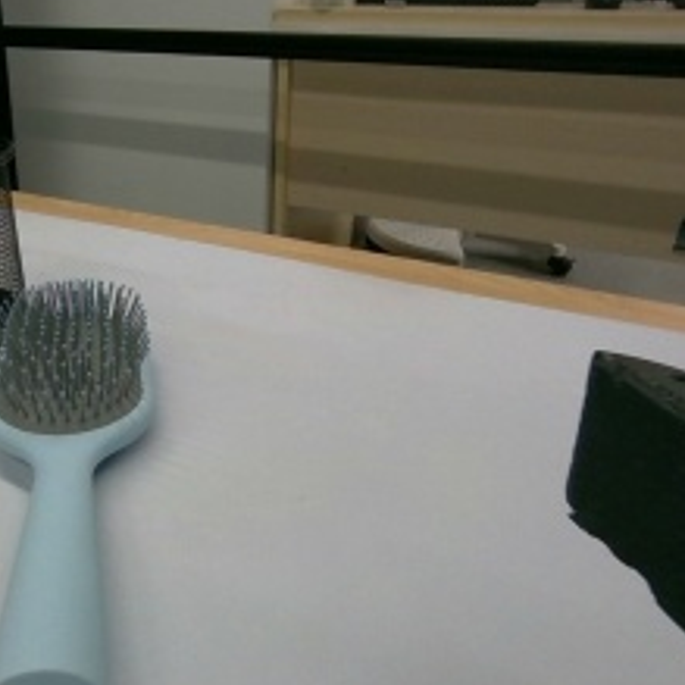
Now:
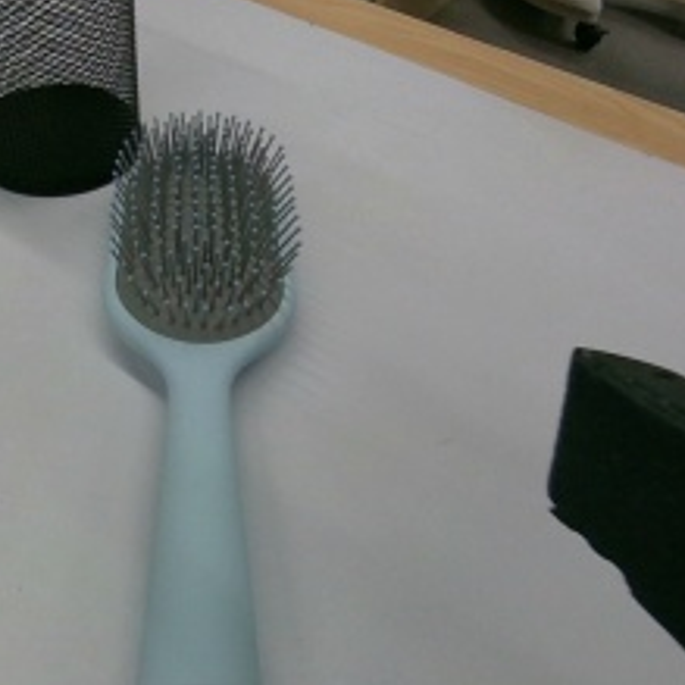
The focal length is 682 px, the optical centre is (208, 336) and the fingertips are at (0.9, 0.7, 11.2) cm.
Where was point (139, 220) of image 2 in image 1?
[10, 349]
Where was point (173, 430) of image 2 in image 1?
[34, 500]
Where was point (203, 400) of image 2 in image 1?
[63, 475]
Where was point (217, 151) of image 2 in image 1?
[81, 300]
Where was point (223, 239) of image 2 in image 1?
[85, 356]
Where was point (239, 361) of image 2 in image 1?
[101, 447]
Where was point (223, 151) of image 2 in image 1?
[87, 299]
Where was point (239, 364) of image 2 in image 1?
[102, 451]
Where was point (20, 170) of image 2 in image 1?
out of view
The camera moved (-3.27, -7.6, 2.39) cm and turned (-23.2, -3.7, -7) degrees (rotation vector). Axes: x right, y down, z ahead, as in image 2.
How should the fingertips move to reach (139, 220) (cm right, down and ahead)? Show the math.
Same point in image 1: (10, 349)
Lens distortion: small
Corrected for the turn = (10, 349) rotated by (23.2, 3.7, 7) degrees = (60, 38)
Shift in y = 38 − 220 = -182 px
Pixels from centre = 38 − 336 = -298 px
Depth = (focal length × move down − pixels from centre × move ahead) ÷ shift = (682 × (-7.6) − (-298) × 2.39) ÷ (-182) = (-5183.2 − (-712.22)) ÷ (-182) = -4470.98 ÷ (-182) = 24.6 cm
Right of the camera = (x − centre x) × depth ÷ focal length = (139 − 208) × 24.6 ÷ 682 = -2.5 cm
Down from the camera = (y − centre y) × depth ÷ focal length = (220 − 336) × 24.6 ÷ 682 = -4.2 cm
Offset = (right, down, depth) − fingertips = (-2.5, -4.2, 24.6) − (0.9, 0.7, 11.2) = (-3.4, -4.9, 13.4) cm
Would closing now pinch that exact spot? no
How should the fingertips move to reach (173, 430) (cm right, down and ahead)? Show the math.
Same point in image 1: (34, 500)
Lens distortion: small
Corrected for the turn = (34, 500) rotated by (23.2, 3.7, 7) degrees = (80, 201)
Shift in y = 201 − 430 = -229 px
Pixels from centre = 201 − 336 = -135 px
Depth = (focal length × move down − pixels from centre × move ahead) ÷ shift = (682 × (-7.6) − (-135) × 2.39) ÷ (-229) = (-5183.2 − (-322.65)) ÷ (-229) = -4860.55 ÷ (-229) = 21.2 cm
Right of the camera = (x − centre x) × depth ÷ focal length = (173 − 208) × 21.2 ÷ 682 = -1.1 cm
Down from the camera = (y − centre y) × depth ÷ focal length = (430 − 336) × 21.2 ÷ 682 = 2.9 cm
Offset = (right, down, depth) − fingertips = (-1.1, 2.9, 21.2) − (0.9, 0.7, 11.2) = (-2.0, 2.2, 10.0) cm
Would closing now pinch that exact spot? no
